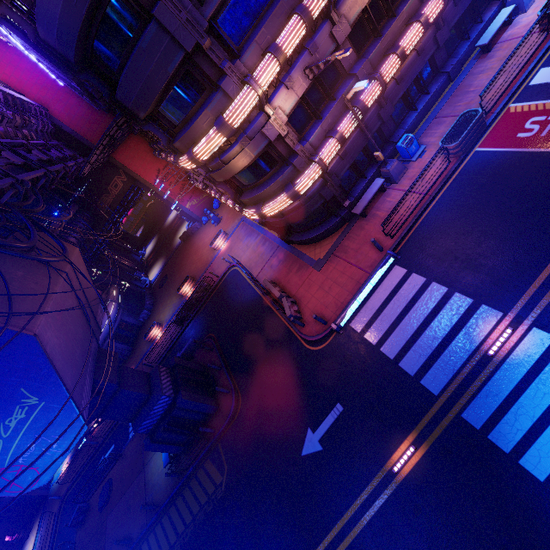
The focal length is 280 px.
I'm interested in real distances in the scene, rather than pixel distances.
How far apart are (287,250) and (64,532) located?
31.8m

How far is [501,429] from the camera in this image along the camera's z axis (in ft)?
27.8

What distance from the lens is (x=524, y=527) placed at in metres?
7.32

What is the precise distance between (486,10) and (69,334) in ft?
95.0

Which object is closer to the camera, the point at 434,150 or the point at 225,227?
the point at 434,150

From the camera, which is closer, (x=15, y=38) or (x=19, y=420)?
(x=19, y=420)

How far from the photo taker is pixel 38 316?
1036 cm

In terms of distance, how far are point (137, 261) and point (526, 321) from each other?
176 ft

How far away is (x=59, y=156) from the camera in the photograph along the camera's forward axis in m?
21.5

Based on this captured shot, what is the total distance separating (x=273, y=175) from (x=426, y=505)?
1509 centimetres

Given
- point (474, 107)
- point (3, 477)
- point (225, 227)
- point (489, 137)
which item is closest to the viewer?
point (3, 477)

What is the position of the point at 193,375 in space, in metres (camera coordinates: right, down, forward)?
(-5.68, 7.00, 19.23)

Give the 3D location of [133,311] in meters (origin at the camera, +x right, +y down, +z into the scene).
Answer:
(-19.05, 4.92, 37.06)

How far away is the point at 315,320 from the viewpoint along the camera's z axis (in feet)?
50.6

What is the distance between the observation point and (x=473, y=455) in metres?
8.62

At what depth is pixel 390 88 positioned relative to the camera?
1513 centimetres

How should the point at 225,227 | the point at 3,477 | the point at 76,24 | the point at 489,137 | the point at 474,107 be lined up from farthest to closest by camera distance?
1. the point at 225,227
2. the point at 474,107
3. the point at 489,137
4. the point at 3,477
5. the point at 76,24

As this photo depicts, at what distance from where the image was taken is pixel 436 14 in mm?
13805

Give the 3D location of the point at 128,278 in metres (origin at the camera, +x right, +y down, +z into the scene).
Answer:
(-22.44, 0.46, 42.12)

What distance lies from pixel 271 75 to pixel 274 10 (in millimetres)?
2587

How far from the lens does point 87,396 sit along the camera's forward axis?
1261 cm

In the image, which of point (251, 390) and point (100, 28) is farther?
point (251, 390)

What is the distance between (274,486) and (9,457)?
35.5ft
